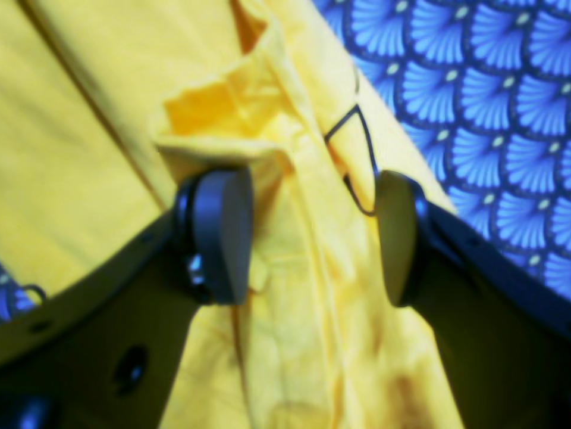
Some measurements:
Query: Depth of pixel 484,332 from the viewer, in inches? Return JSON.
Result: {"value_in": 2.5}
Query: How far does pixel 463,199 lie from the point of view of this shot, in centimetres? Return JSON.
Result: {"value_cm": 15.0}
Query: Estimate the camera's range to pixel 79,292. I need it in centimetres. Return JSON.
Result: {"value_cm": 6.7}
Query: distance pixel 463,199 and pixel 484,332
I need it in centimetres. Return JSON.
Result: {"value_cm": 10.3}
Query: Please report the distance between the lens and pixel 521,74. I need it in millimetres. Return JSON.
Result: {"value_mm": 145}
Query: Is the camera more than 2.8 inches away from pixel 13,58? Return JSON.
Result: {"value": true}
